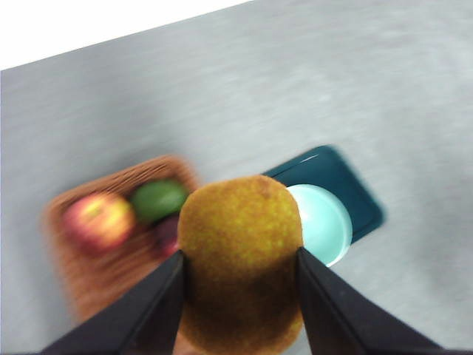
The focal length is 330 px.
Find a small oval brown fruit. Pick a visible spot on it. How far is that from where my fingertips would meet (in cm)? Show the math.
Where the fingertips would meet: at (244, 258), depth ~ 12.3 cm
Small oval brown fruit: at (240, 229), depth ~ 11.0 cm
Ahead = object depth - fingertip depth = 11.0 - 12.3 = -1.3 cm
Right of the fingertips ~ -0.2 cm
Down from the fingertips ~ -1.3 cm
Straight-line distance = sqrt(ahead**2 + right**2 + down**2) = sqrt((-1.3)**2 + (-0.2)**2 + (-1.3)**2) = 1.8 cm
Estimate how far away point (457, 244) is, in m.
0.545
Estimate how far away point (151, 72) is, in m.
0.615
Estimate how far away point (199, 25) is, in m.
0.680
